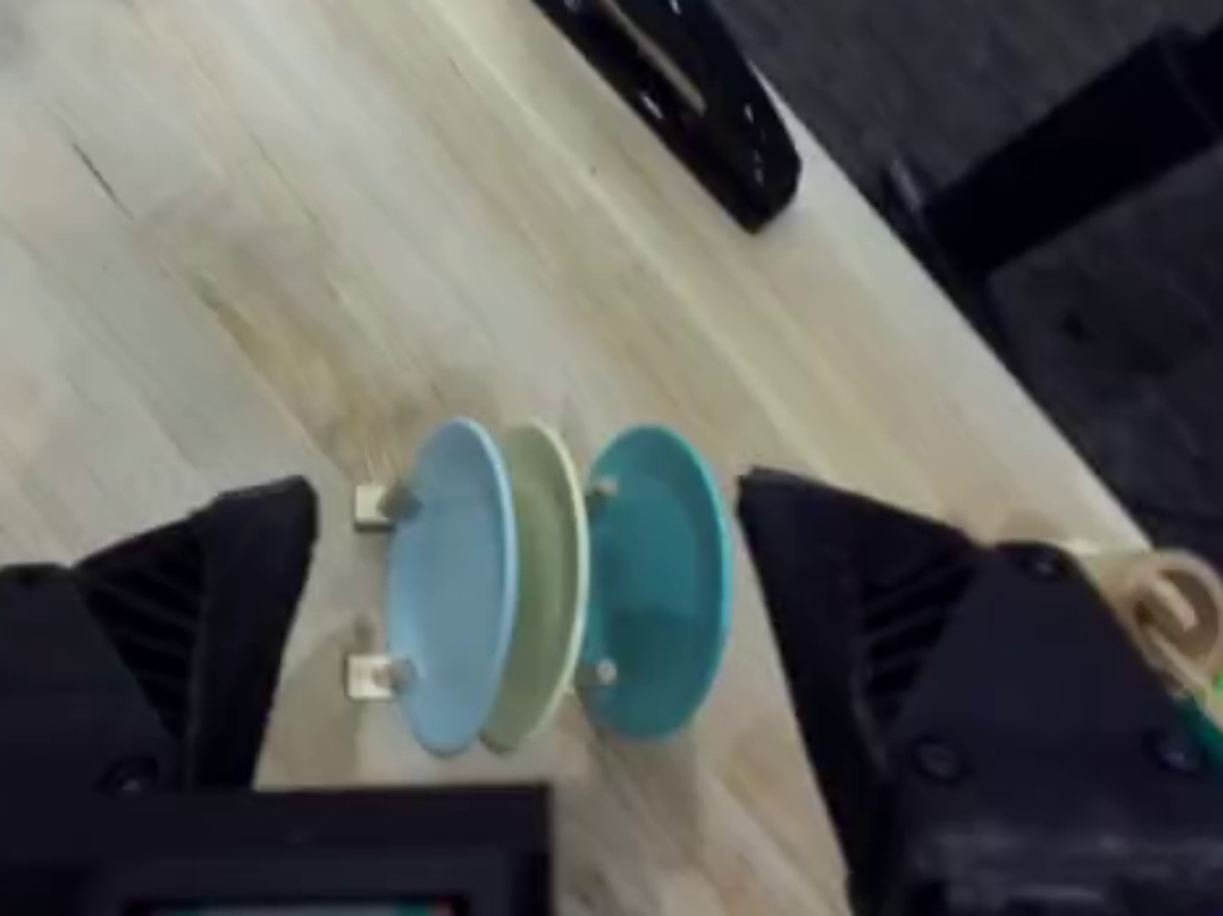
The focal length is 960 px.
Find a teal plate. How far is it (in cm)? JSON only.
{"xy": [657, 576], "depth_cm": 34.9}
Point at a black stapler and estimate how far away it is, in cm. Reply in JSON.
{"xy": [665, 82], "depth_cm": 48.5}
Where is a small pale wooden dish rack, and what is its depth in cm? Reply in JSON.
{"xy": [371, 678], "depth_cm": 37.7}
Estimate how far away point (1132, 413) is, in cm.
165.3
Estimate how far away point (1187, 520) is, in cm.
163.1
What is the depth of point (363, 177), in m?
0.445
